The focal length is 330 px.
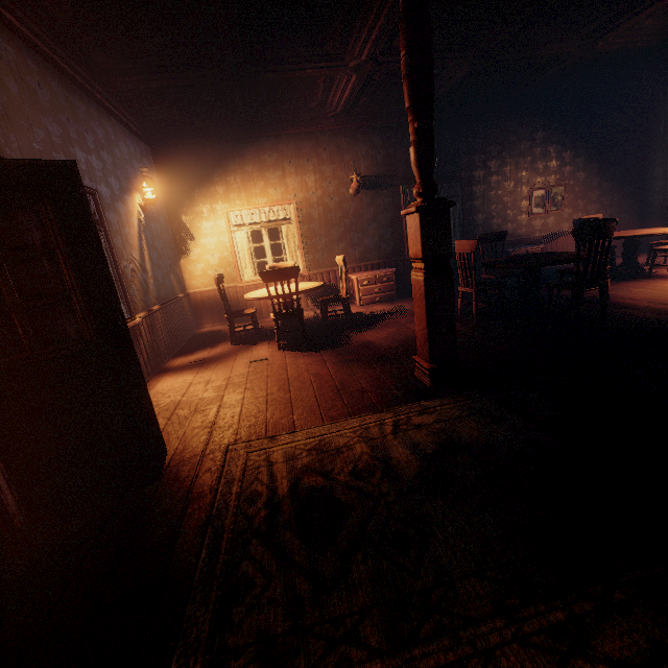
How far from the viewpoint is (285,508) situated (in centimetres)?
193

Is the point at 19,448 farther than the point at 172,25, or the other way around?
the point at 172,25

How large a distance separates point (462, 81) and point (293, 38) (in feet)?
12.1

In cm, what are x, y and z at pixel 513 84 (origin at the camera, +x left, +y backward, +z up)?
(-357, -665, 498)

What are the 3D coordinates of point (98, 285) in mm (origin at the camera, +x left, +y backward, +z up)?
(1639, -2326, 338)

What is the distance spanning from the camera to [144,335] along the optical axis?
15.4ft

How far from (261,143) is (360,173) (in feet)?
7.22

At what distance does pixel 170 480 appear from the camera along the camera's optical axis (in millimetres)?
2350

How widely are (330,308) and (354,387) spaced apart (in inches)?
175

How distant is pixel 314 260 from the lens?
7738 millimetres

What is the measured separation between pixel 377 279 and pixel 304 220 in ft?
6.89

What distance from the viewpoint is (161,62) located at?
4250mm

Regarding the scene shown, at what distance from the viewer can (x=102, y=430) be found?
8.01 ft

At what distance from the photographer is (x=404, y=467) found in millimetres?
2121

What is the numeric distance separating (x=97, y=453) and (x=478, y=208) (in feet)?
28.5

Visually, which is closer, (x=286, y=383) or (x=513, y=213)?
(x=286, y=383)

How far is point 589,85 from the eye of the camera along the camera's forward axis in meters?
7.34

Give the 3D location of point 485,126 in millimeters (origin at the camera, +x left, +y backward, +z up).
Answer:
(-3504, -7707, 4781)

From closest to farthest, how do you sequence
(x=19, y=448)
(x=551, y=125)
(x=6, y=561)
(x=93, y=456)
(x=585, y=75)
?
1. (x=6, y=561)
2. (x=19, y=448)
3. (x=93, y=456)
4. (x=585, y=75)
5. (x=551, y=125)

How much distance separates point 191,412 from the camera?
3.40 m

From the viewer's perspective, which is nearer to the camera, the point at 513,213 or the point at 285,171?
the point at 285,171

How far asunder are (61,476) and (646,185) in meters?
12.9

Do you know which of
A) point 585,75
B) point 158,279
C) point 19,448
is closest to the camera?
point 19,448
